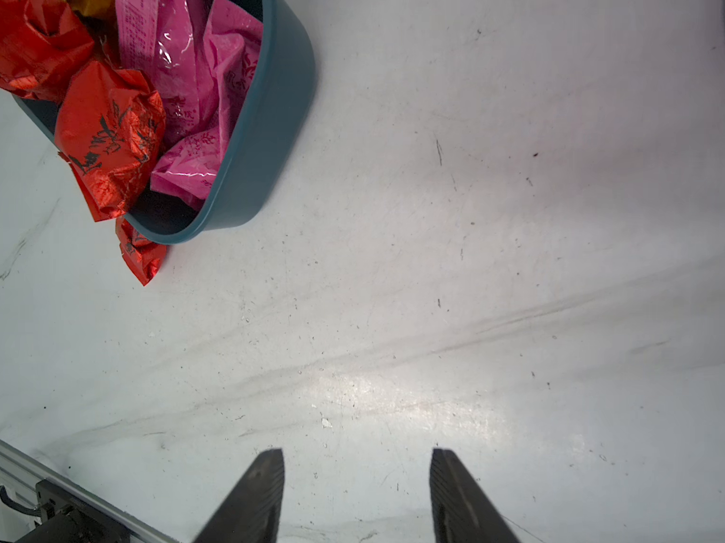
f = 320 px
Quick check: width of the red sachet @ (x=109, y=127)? 6.3 cm
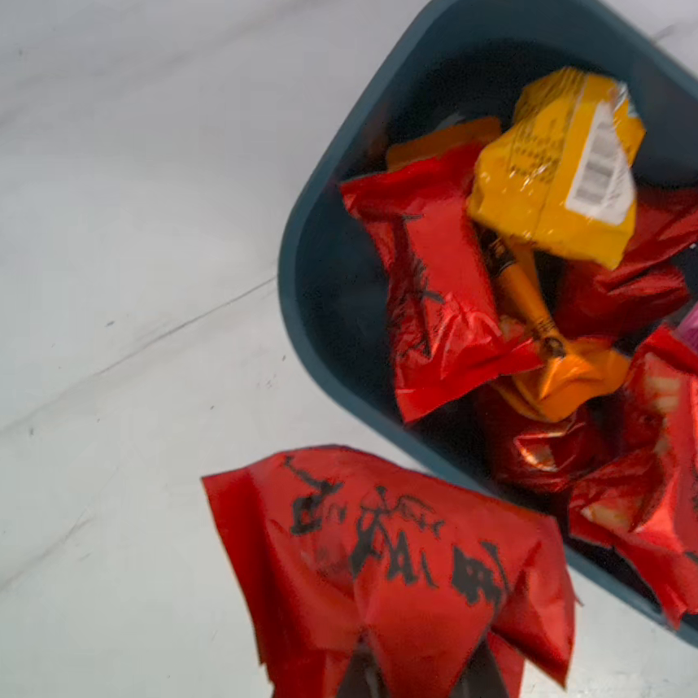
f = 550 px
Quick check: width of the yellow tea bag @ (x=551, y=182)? 4.6 cm
